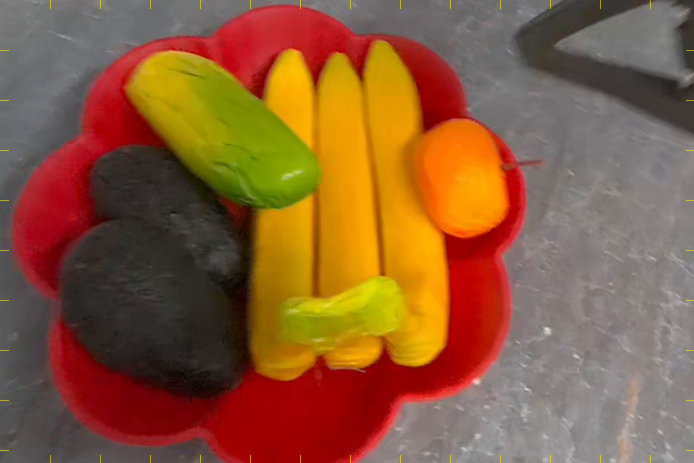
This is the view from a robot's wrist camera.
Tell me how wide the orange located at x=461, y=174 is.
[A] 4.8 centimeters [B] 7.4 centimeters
A
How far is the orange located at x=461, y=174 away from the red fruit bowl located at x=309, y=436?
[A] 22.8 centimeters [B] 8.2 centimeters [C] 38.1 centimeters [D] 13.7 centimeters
D
